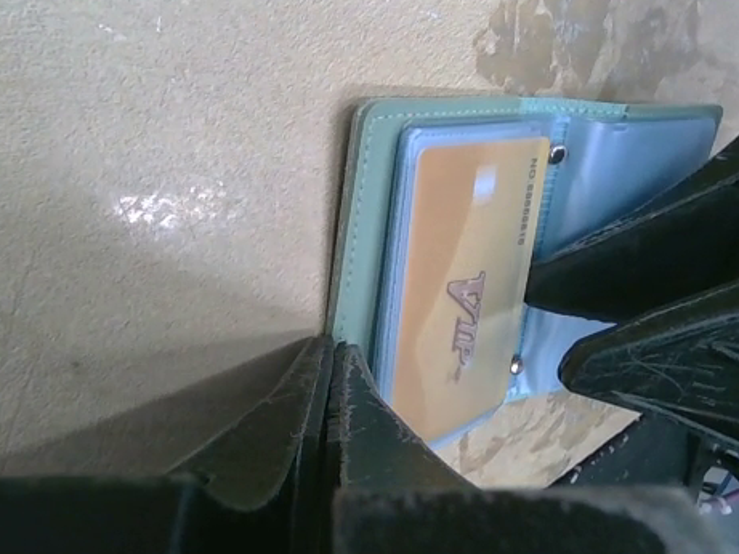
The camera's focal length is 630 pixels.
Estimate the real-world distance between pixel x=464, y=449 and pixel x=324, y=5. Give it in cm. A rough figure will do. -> 15 cm
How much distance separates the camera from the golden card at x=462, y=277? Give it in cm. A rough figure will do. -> 16 cm
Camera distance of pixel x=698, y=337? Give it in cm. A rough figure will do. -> 15 cm
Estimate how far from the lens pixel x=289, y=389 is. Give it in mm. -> 109 mm
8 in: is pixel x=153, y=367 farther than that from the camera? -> no
